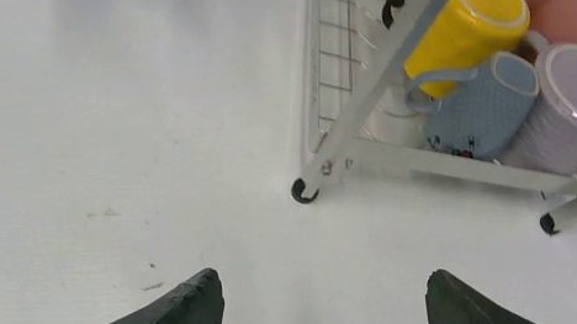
Query: Using clock directions with 12 straight ahead, is the light blue cup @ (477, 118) nearer 3 o'clock or 9 o'clock for someone behind the camera facing the same way?
Result: 3 o'clock.
Query: Gust hitting the light blue cup on its centre-facing side: would it move left or right in the photo?
Result: Right.
